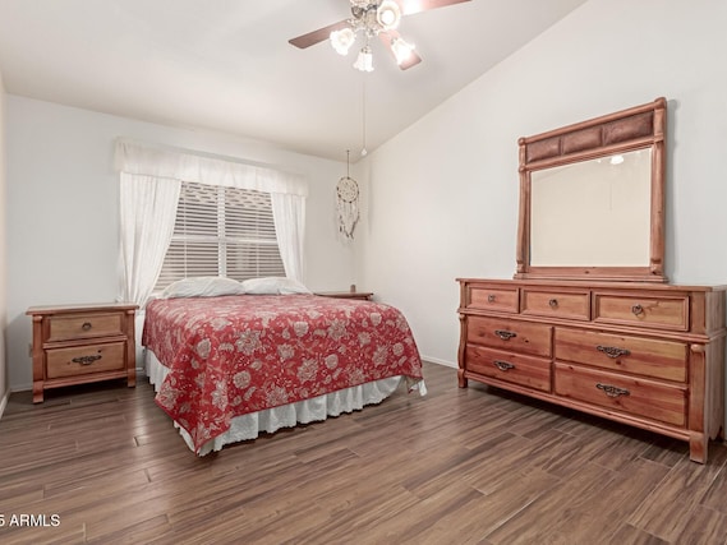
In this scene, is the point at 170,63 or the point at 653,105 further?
the point at 170,63

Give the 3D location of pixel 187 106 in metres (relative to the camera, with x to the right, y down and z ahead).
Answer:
(-1.65, -1.56, 3.68)

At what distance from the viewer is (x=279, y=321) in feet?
8.12

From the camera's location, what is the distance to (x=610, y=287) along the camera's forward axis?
7.61ft

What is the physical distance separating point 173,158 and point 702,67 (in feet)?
14.4

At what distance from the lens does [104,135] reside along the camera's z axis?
3.74 m

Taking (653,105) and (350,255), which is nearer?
(653,105)

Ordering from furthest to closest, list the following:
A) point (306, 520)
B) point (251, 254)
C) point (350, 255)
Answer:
point (350, 255) → point (251, 254) → point (306, 520)

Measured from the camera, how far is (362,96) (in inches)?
148

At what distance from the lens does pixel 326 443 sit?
7.43ft

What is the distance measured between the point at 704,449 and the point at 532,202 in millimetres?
1989

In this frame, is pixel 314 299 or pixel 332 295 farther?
pixel 332 295

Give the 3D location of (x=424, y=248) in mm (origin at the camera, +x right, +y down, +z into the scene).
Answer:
(694, -272, 4292)

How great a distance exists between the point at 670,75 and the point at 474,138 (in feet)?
5.14

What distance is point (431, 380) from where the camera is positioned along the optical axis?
3.50 meters

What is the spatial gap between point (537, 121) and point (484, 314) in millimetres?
1683

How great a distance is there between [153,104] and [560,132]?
3.54m

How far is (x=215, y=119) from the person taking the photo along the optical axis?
156 inches

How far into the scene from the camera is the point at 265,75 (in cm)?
331

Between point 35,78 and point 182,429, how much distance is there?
302 centimetres

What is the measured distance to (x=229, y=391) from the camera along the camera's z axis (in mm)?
2241

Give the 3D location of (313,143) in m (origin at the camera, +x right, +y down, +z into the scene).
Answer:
(-0.60, -1.57, 4.70)

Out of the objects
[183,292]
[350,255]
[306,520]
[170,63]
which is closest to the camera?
[306,520]
